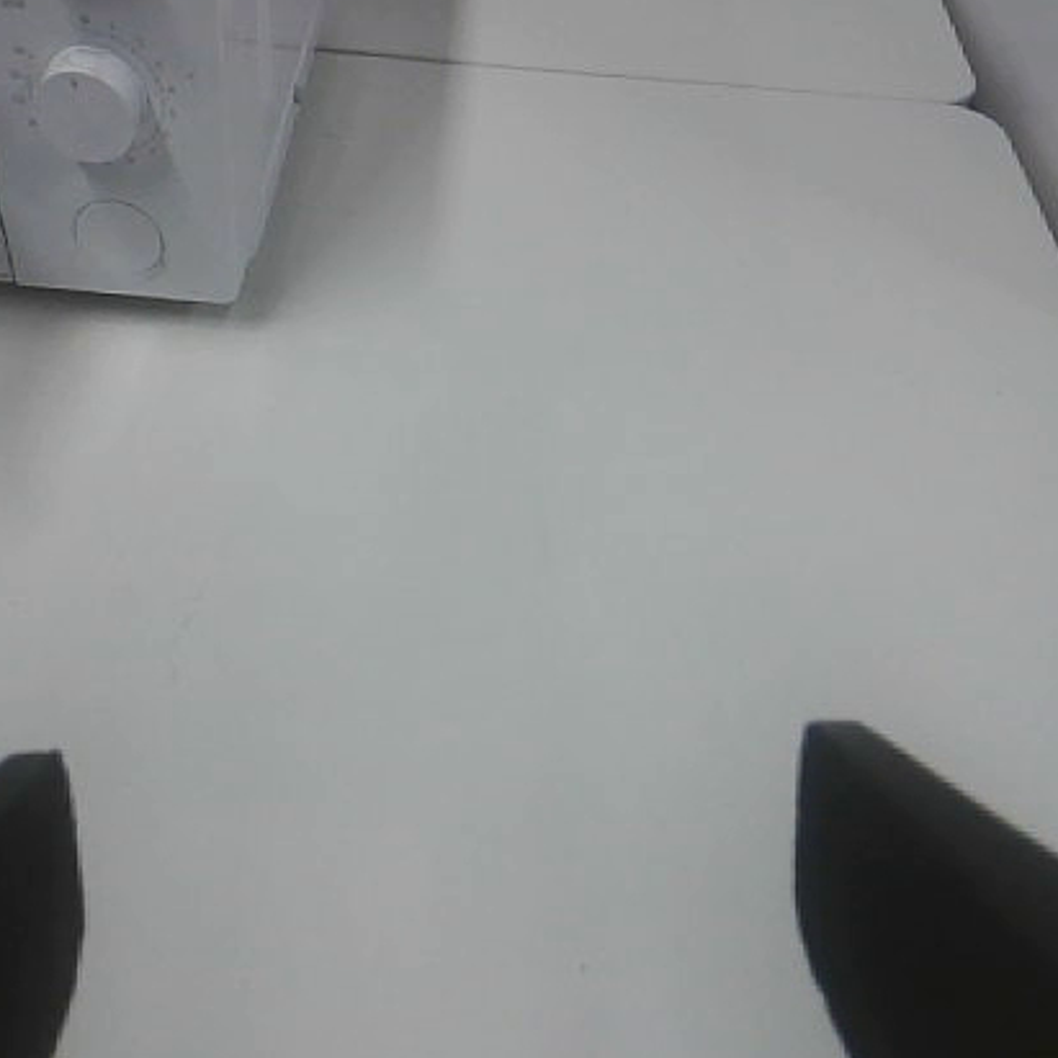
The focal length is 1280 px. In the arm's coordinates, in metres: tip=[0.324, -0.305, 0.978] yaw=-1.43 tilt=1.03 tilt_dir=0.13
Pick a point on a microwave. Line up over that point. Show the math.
Microwave: pixel (178, 101)
Where the gripper would land: below the image
Offset right in the image ≈ -0.081 m
Offset up in the image ≈ 0.355 m
Image right, in the arm's axes = (cos(yaw), sin(yaw)) = (cos(-1.43), sin(-1.43)) = (0.140, -0.990)
Image up, in the arm's axes = (-sin(yaw), cos(yaw)) = (0.990, 0.140)
Move = offset right * image right + offset up * image up = -0.081 * (0.140, -0.990) + 0.355 * (0.990, 0.140) = (0.340, 0.130) m
New position = tip + move = (0.324, -0.305) + (0.340, 0.130) = (0.664, -0.175) m
Distance to move = sqrt(0.340^2 + 0.130^2) = 0.364 m
Already lined up (within 0.02 m)? 0.364 >= 0.02, so no
